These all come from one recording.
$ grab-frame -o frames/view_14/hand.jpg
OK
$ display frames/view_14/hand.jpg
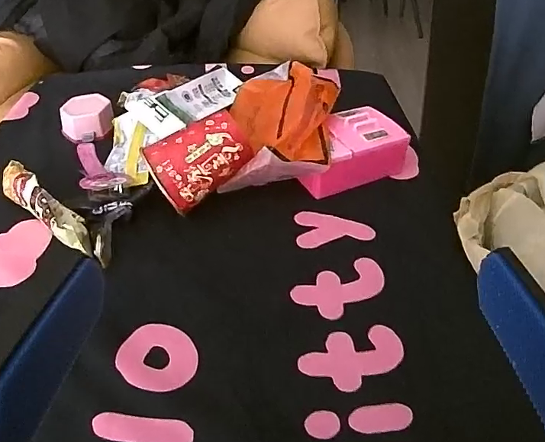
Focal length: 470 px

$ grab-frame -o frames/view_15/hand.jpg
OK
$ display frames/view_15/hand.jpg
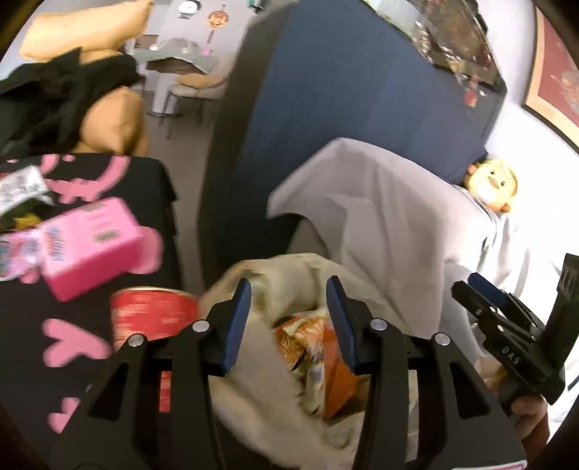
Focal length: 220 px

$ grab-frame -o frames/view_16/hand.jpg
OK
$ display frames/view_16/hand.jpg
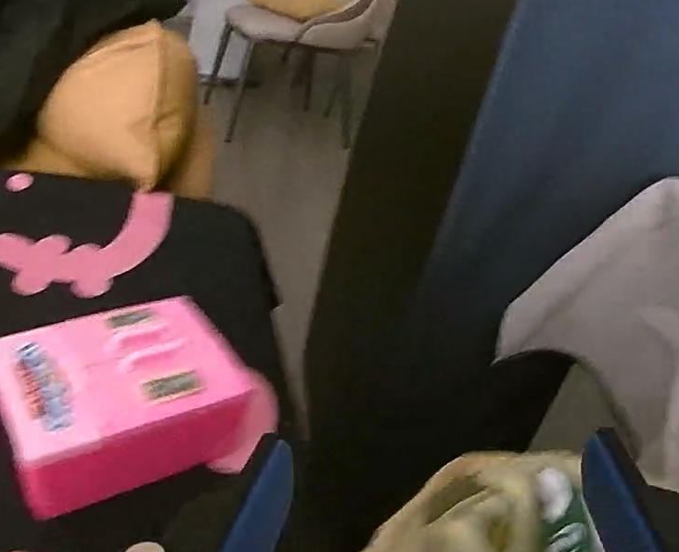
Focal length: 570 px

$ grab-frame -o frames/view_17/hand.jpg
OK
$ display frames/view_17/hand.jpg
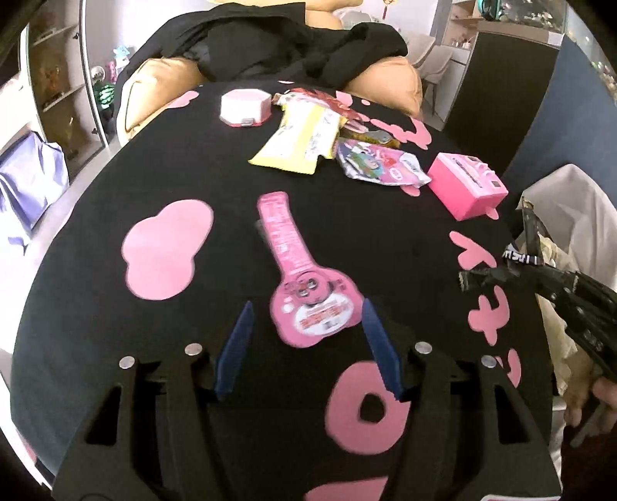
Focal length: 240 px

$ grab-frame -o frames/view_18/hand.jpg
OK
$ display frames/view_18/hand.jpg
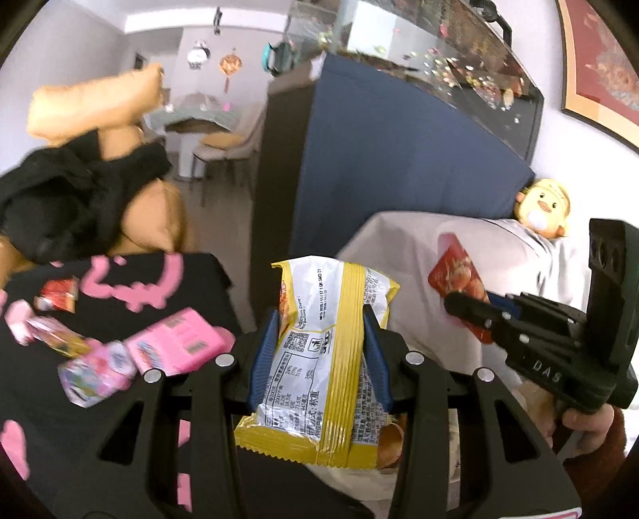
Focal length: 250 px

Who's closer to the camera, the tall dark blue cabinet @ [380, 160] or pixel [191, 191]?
tall dark blue cabinet @ [380, 160]

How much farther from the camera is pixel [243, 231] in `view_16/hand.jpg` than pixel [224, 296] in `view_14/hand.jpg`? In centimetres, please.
10.9

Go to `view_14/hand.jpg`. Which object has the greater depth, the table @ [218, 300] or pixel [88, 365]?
table @ [218, 300]

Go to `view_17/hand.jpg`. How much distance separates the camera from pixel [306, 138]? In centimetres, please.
21.3

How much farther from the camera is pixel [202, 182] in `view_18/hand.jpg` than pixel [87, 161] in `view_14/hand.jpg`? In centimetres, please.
194.5

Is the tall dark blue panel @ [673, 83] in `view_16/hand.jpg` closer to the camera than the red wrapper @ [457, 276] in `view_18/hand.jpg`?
no

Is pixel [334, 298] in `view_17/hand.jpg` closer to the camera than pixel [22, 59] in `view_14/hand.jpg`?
yes

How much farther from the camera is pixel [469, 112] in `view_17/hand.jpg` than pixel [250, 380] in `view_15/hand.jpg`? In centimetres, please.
39.7

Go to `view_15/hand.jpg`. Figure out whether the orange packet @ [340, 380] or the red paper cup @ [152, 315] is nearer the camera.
red paper cup

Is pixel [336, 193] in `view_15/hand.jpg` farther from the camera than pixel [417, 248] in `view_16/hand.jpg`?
no

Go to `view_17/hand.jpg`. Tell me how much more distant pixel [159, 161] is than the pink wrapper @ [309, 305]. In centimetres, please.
7.5

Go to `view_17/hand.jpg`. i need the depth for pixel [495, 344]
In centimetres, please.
14.4

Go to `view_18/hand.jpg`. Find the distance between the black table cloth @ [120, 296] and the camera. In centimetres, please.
31.1

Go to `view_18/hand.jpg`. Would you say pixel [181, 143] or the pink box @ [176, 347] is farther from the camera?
pixel [181, 143]

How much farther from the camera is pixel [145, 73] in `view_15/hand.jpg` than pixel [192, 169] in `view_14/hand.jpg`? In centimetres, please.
183.3

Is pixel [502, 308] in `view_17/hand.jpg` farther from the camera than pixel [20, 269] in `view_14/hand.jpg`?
no

